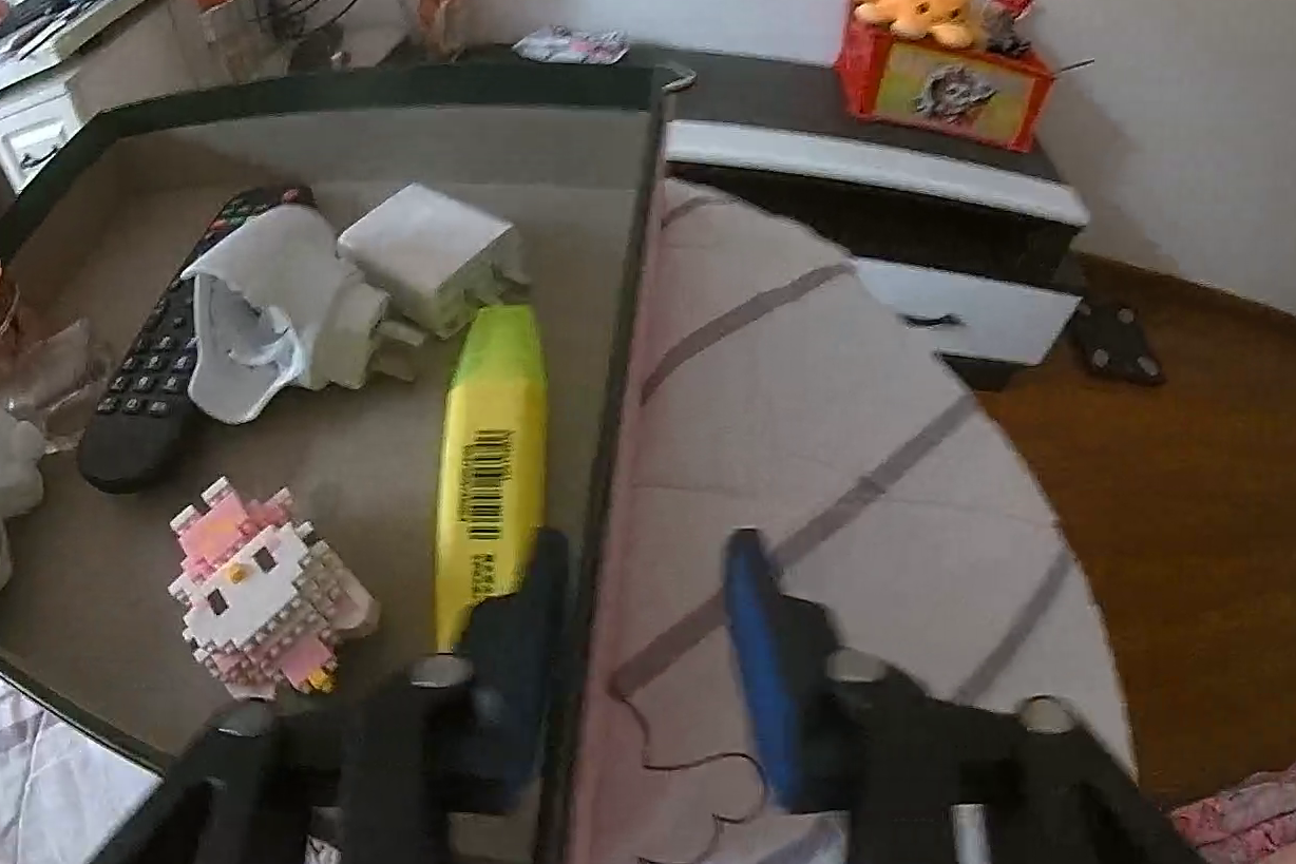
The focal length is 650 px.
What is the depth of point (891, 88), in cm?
86.4
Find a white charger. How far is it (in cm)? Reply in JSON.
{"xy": [435, 261], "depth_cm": 18.7}
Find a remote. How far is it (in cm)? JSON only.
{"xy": [150, 361], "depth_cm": 16.5}
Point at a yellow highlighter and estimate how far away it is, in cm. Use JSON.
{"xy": [493, 456], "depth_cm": 15.5}
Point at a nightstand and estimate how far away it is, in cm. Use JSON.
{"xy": [868, 213], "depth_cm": 90.2}
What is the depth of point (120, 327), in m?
0.195
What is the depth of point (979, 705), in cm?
13.1
